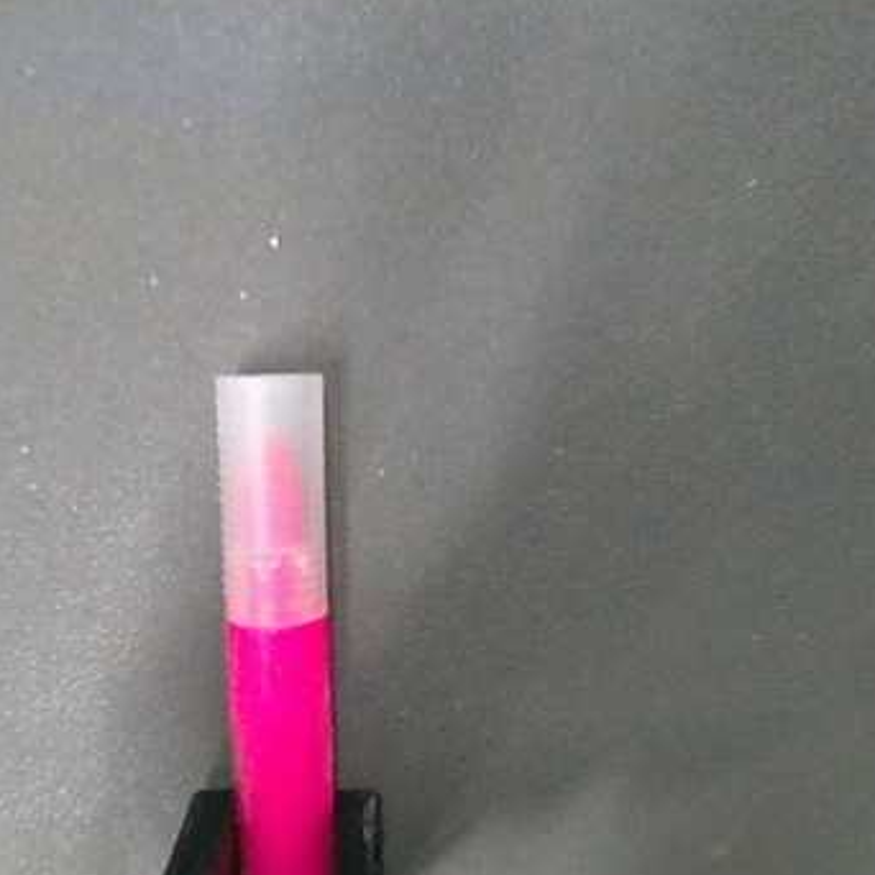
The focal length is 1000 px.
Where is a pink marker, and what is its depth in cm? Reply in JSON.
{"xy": [277, 686], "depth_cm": 14.2}
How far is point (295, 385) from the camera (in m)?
0.139
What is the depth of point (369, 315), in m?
0.148
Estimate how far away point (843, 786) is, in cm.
15.3
